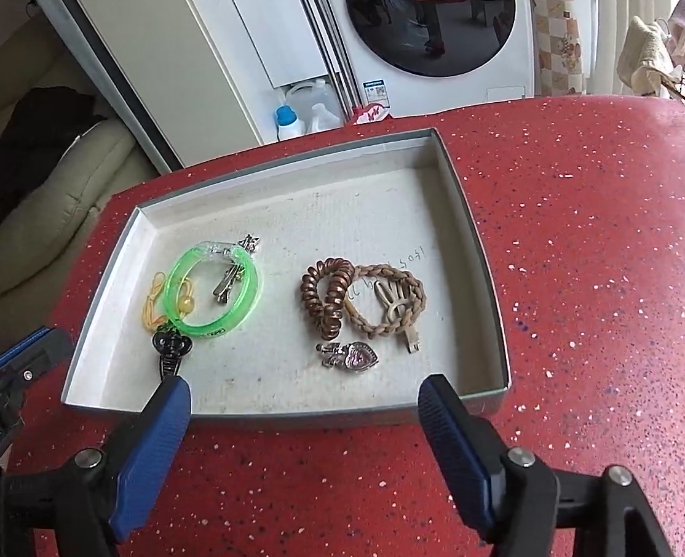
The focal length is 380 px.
The photo places the tray seen at (487,331) at a depth of 7.6 inches.
The camera sees the white-speckled red table seen at (620,295) at a depth of 7.6 inches.
Relative to the camera, point (264,363) sits at a depth of 9.0 inches.
